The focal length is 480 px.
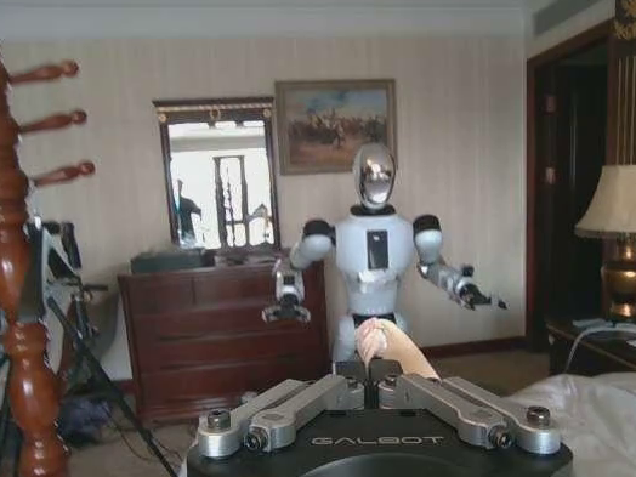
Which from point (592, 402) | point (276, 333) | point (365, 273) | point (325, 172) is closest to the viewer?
point (592, 402)

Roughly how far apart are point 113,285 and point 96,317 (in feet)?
0.88

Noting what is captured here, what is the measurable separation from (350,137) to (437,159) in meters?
0.64

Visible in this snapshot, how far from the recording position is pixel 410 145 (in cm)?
331.2

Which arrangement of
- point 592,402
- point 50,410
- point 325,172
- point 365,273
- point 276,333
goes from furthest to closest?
point 325,172
point 276,333
point 365,273
point 592,402
point 50,410

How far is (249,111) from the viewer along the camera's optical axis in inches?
122.54

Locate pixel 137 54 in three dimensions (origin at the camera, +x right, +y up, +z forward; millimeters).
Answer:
(-1118, 1145, 3056)

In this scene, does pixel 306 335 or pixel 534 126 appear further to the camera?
pixel 534 126

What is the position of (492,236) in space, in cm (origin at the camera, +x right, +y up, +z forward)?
(126.9, 1.7, 343.6)

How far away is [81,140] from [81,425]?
1717mm

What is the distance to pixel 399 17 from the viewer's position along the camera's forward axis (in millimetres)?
3214

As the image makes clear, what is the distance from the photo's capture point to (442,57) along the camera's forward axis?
3.27 m

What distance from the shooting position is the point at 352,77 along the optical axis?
3.22m

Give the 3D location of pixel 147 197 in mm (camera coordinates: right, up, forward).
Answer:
(-1098, 264, 3140)

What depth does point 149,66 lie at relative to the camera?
307.1cm

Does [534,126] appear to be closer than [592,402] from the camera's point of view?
No

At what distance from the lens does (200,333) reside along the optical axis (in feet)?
9.15

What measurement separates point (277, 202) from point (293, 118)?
558mm

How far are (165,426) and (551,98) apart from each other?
3.24 m

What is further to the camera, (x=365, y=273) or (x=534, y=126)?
(x=534, y=126)

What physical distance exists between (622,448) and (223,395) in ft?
7.21

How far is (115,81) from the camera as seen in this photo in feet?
10.03

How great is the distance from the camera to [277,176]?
3199 mm
